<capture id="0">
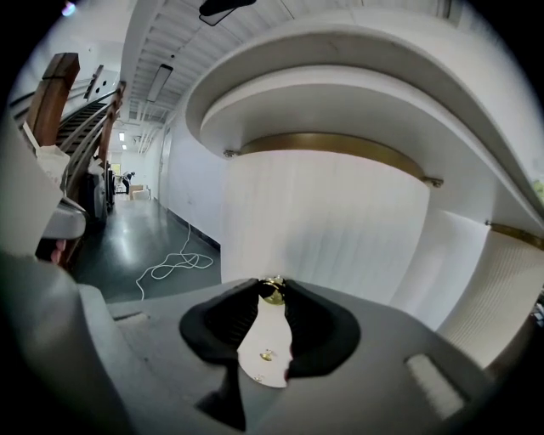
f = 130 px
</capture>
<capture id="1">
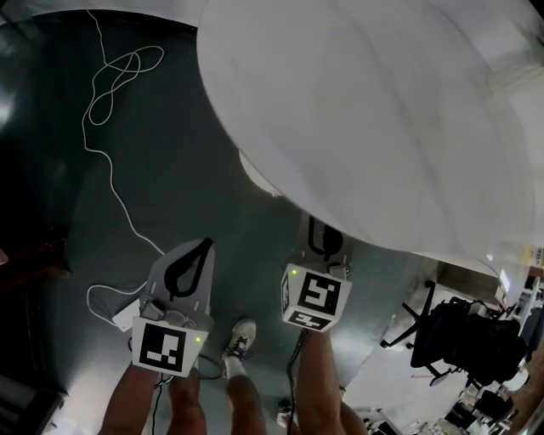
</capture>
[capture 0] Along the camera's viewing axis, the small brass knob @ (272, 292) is 0.10 m out.
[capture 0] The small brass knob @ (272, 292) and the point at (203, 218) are 1.41 m apart.
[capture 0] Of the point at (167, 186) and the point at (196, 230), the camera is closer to the point at (196, 230).
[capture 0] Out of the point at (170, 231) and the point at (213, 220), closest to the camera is the point at (213, 220).
